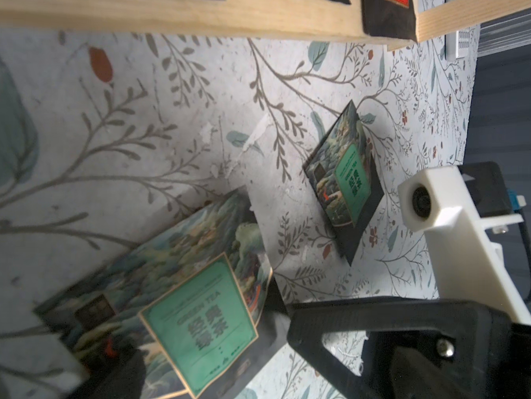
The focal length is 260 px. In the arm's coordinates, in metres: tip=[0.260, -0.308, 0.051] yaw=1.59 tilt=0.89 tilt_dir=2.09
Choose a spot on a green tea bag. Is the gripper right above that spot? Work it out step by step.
Green tea bag: at (193, 324)
Spot straight below the gripper: (214, 331)
Gap right in the picture ~ -0.010 m
Gap up in the picture ~ 0.007 m
Picture right, in the arm's axes = (cos(yaw), sin(yaw)) = (cos(1.59), sin(1.59)) = (-0.019, 1.000)
Picture up, in the arm's axes = (-sin(yaw), cos(yaw)) = (-1.000, -0.019)
Move = gap right * picture right + gap up * picture up = -0.010 * (-0.019, 1.000) + 0.007 * (-1.000, -0.019) = (-0.007, -0.010) m
New position = tip + move = (0.260, -0.308) + (-0.007, -0.010) = (0.253, -0.318) m
Length of the move = sqrt((-0.007)**2 + (-0.010)**2) = 0.012 m
Lined up (within 0.02 m)? 0.012 < 0.02, so yes
